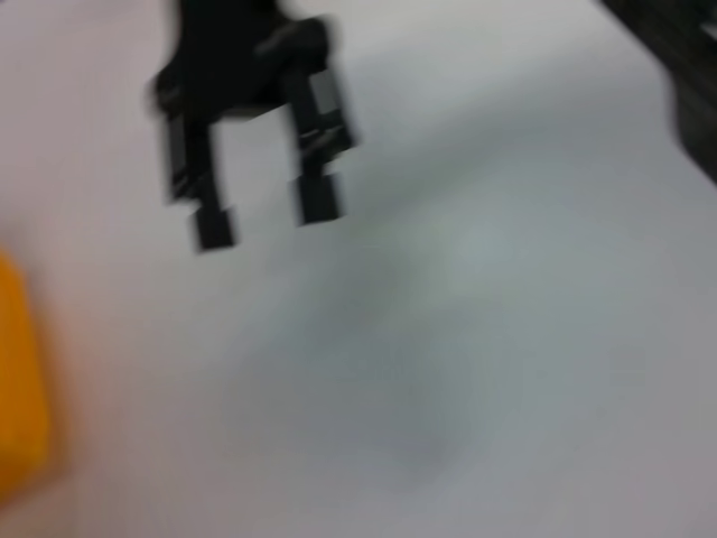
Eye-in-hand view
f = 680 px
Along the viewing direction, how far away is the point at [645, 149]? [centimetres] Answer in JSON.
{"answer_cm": 36.4}
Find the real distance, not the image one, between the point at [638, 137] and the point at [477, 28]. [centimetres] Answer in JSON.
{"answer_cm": 12.7}
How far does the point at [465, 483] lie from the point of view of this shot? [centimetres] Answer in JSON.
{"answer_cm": 31.7}
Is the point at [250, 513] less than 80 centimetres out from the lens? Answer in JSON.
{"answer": true}
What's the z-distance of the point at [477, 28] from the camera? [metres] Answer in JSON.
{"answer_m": 0.433}
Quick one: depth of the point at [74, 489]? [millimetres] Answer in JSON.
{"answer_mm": 373}
